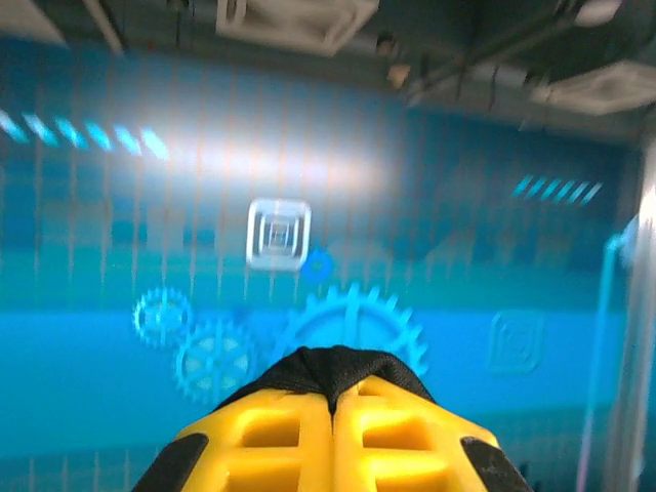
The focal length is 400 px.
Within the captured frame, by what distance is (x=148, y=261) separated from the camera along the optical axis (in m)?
0.536

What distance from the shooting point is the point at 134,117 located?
514 millimetres

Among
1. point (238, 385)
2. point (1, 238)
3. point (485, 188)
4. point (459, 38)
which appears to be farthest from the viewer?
point (459, 38)

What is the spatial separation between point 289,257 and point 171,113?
10.02 inches

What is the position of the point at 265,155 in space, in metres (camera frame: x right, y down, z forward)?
(-0.088, -0.128, 0.569)

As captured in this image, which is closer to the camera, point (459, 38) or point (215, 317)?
point (215, 317)

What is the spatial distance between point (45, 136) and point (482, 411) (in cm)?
80.3

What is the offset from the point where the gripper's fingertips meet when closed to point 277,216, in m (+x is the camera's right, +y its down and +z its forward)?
(-0.075, -0.076, 0.490)

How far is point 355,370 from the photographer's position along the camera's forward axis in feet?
0.281

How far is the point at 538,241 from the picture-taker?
0.725m

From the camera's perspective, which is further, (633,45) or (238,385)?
(633,45)

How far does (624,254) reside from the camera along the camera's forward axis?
78.7cm

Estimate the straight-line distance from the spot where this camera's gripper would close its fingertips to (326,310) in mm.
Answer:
531

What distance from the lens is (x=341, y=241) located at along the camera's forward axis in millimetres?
616

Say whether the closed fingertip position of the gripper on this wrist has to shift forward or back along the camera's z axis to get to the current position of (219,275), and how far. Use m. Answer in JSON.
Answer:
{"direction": "forward", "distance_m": 0.473}

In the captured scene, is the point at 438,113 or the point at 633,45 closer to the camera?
the point at 438,113

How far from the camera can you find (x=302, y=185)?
1.933 feet

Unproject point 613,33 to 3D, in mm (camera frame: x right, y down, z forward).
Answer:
(2159, -1603, 2987)

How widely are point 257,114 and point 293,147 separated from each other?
67mm

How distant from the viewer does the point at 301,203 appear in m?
0.592

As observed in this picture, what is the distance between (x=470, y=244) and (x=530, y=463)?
1.503 ft

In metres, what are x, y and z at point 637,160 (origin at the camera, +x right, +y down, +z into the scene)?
(0.606, -0.167, 0.774)

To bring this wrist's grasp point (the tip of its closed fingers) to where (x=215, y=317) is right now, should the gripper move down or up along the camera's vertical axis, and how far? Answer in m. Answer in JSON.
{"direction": "down", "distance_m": 0.069}

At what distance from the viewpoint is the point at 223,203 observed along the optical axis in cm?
55.9

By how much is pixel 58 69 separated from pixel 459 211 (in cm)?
60.5

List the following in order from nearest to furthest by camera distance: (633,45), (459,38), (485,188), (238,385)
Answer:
(238,385)
(485,188)
(633,45)
(459,38)

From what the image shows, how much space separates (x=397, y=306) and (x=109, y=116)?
497 mm
